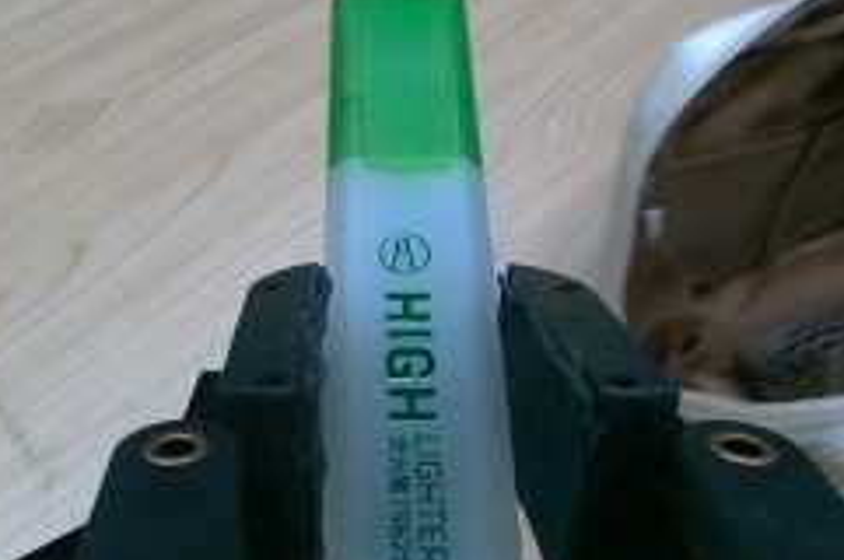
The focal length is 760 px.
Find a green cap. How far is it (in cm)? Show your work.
Location: (404, 113)
Endpoints: (330, 75), (471, 75)
Apparent size = 471 - 330 = 141 px
Real size ≈ 2.2 cm
Depth = focal length * real size / apparent size = 760 * 2.2 / 141 = 11.9 cm
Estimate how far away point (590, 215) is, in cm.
27.3
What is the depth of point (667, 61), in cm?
17.5
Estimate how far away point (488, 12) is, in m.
0.338
